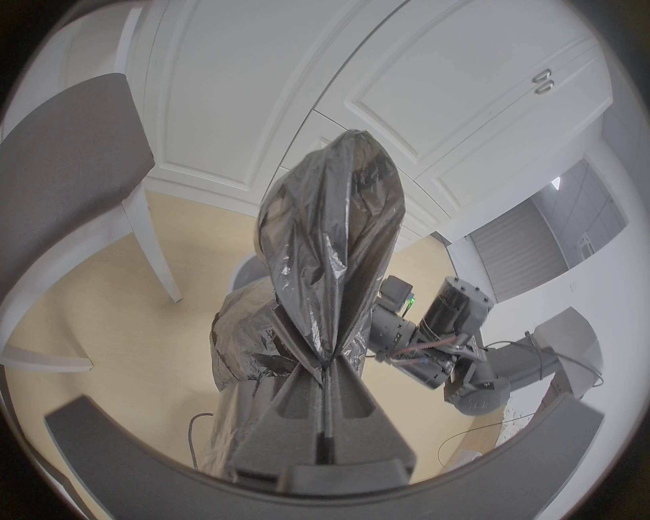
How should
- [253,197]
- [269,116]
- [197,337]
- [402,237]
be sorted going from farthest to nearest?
[402,237], [253,197], [197,337], [269,116]

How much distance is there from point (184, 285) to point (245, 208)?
0.336 metres

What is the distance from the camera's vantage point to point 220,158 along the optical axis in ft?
1.308

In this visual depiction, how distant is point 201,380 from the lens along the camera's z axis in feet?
1.111

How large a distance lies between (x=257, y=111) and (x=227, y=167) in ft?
0.614

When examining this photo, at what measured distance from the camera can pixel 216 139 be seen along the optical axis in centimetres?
34.9

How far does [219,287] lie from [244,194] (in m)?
0.309

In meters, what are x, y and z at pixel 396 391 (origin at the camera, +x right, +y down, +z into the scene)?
(0.331, 0.605, 0.652)

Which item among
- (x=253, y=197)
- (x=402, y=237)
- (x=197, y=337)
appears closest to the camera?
(x=197, y=337)

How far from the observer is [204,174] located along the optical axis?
1.416ft

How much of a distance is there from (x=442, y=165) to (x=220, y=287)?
81.0 cm

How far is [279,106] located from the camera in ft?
1.005

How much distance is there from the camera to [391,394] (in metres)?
0.629

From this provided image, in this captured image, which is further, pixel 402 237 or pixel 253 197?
pixel 402 237

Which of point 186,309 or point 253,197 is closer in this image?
point 186,309

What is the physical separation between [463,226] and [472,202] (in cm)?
163.5

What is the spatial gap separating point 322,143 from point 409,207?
1.443 feet

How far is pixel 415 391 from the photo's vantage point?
2.345 feet

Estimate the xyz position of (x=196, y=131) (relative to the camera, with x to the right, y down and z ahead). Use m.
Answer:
(-0.319, -0.321, 0.311)

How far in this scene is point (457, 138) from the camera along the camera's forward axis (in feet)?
1.226

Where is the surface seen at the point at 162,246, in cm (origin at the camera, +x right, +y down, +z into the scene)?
(-48.7, -4.2, 41.0)

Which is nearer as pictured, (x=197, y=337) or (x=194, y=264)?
(x=197, y=337)

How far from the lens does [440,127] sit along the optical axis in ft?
1.155
